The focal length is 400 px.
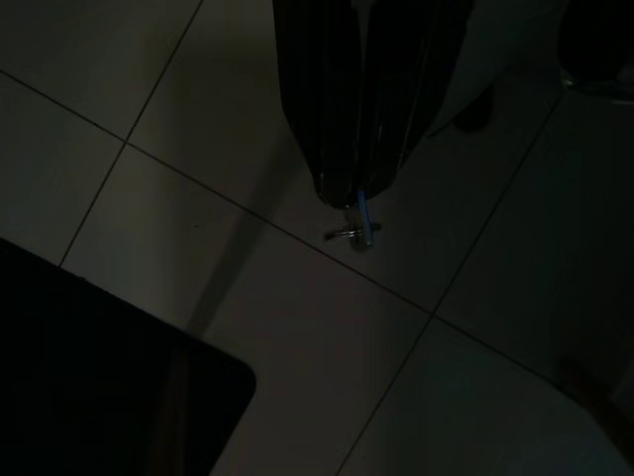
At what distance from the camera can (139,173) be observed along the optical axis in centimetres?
68.1

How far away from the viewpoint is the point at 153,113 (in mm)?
672

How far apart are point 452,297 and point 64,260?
0.655 meters

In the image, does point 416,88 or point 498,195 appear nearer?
point 416,88

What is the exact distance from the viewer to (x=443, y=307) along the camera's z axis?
0.645 m

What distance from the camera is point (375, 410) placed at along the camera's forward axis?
0.657 meters

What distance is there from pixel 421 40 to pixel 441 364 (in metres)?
0.663

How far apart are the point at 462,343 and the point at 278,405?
12.55 inches

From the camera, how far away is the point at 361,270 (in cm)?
64.9

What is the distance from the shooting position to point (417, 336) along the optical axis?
65.2 centimetres

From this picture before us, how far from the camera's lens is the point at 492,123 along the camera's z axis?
625mm

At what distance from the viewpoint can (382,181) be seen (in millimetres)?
91

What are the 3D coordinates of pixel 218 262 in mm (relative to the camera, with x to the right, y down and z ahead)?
(-166, 49, 675)

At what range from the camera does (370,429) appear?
655 mm

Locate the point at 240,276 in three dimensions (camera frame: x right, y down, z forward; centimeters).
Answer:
(-12.9, 7.2, 67.1)

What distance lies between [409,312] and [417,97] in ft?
2.006

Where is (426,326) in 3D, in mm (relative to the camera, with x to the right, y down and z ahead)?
(177, 151, 649)

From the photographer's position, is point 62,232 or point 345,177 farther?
point 62,232

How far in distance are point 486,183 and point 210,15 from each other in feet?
1.720

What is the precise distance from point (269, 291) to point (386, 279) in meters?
0.192
